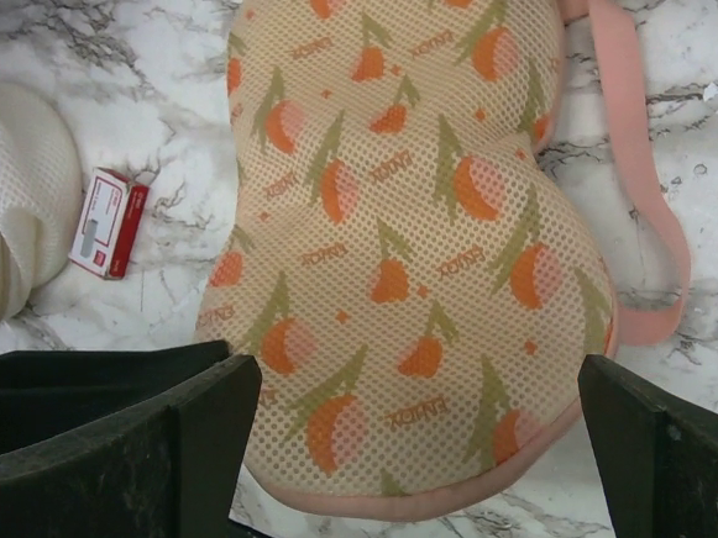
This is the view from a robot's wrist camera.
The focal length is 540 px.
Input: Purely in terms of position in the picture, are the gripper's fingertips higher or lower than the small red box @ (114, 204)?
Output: lower
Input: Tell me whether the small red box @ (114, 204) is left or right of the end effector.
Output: left
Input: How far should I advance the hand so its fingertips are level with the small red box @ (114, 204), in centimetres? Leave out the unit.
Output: 20.3
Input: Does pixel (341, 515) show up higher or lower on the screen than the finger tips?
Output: lower
